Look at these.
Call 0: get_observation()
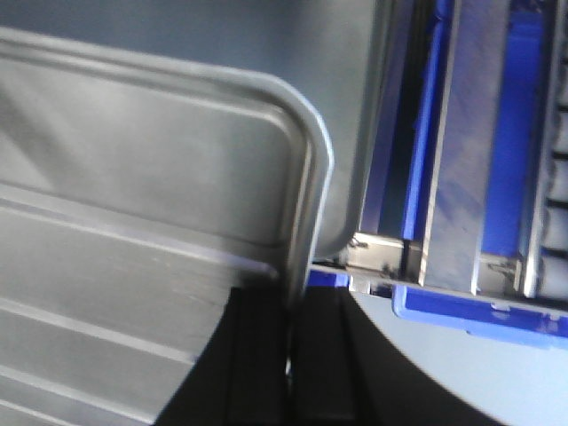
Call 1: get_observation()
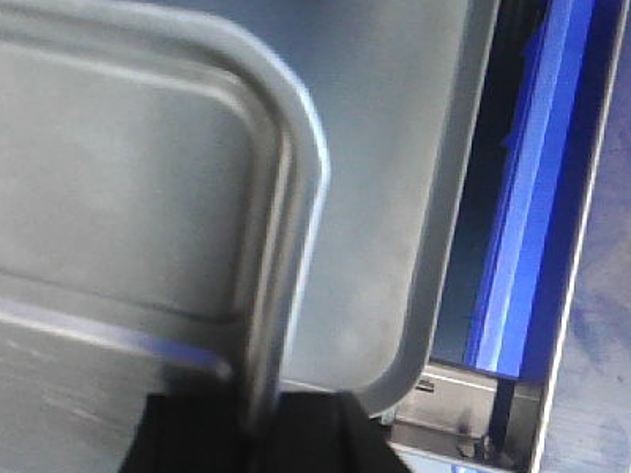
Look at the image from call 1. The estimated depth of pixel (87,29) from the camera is 4.3 inches.
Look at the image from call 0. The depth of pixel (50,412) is 7.1 inches.
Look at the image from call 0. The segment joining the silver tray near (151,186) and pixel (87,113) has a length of 1.1 inches.
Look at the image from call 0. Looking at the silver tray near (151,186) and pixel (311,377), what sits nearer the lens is pixel (311,377).
